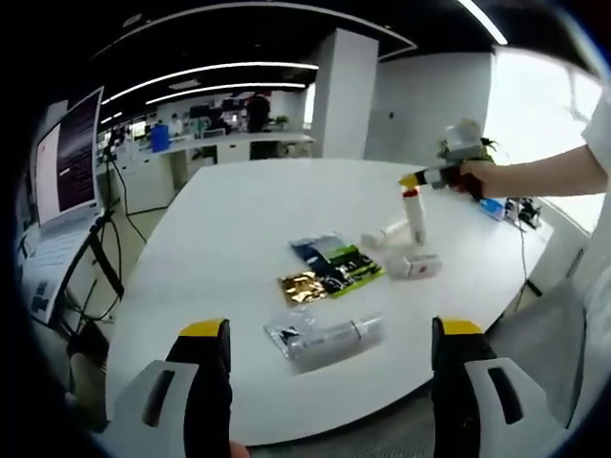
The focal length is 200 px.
**Question:** Quick one: depth of the spot at pixel [388, 152]? (in feet) Don't use digits.
**Answer:** Ten feet.

**Question:** Length of the straight line joining the desk near [248, 215] and the spot at pixel [354, 137]? (in feet) Don't use digits.
**Answer:** Nine feet.

**Question:** From where this photo was taken, how far away is the spot at pixel [397, 274]? (in feet) Don't use digits.
**Answer:** One foot.

**Question:** How far does the spot at pixel [388, 152] sit from the spot at pixel [397, 274]? (in feet) Don't use digits.
**Answer:** Eleven feet.

**Question:** How far into the scene is the spot at pixel [227, 160], counting from the camera? (in feet) Don't use digits.
**Answer:** Seven feet.

